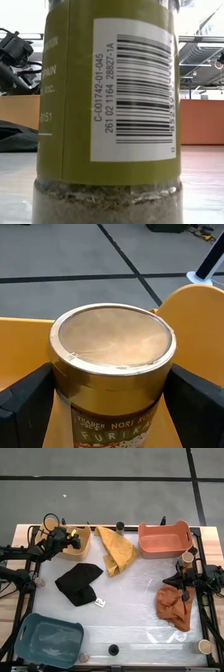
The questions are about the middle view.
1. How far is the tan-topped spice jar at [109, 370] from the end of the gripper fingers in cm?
3.2
